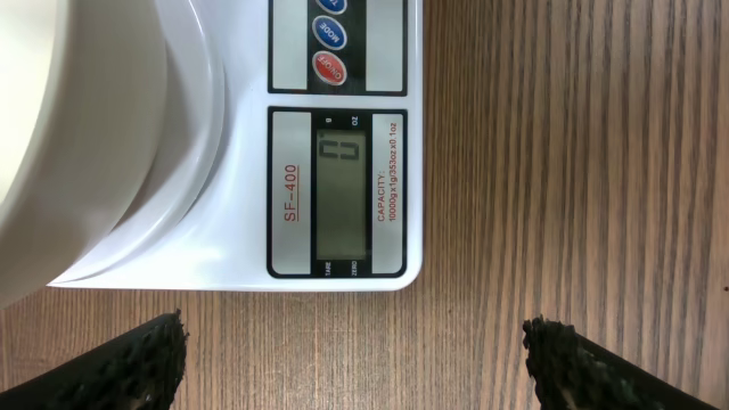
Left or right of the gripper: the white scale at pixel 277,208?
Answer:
Left
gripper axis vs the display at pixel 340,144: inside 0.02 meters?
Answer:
No
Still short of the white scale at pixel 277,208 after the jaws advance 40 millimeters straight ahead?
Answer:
Yes
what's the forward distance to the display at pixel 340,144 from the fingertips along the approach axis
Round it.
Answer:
3 inches
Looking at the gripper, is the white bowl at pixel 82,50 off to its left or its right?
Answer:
Left
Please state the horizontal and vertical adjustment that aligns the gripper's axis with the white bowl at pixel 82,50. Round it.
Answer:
Left by 2 inches; up by 3 inches
